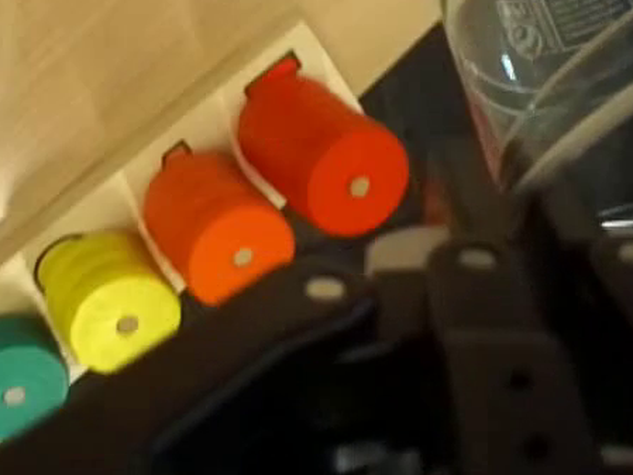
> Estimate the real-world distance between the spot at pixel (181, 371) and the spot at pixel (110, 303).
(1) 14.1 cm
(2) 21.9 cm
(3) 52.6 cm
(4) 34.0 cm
(2) 21.9 cm
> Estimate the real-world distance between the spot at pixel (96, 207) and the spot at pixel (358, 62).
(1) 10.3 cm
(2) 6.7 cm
(1) 10.3 cm
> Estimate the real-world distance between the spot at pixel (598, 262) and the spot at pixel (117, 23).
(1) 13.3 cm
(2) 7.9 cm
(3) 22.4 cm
(3) 22.4 cm
